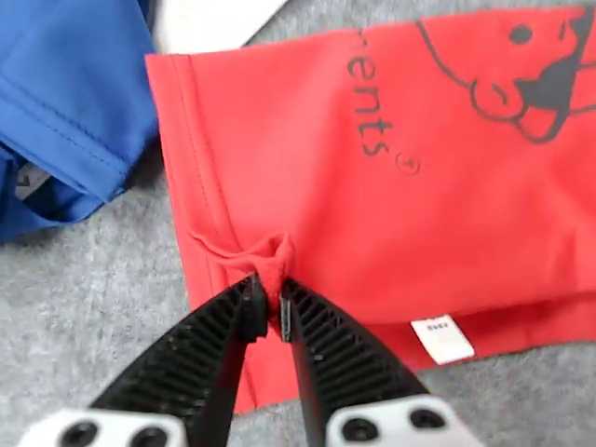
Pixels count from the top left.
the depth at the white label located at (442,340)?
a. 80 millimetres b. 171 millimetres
b
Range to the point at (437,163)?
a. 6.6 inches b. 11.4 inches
a
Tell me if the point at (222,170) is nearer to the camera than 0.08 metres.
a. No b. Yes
a
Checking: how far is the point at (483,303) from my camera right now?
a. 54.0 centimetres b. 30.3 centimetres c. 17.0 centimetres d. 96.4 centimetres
c
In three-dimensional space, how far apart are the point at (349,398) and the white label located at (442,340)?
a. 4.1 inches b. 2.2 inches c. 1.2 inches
a
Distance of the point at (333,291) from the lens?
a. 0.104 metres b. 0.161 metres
b
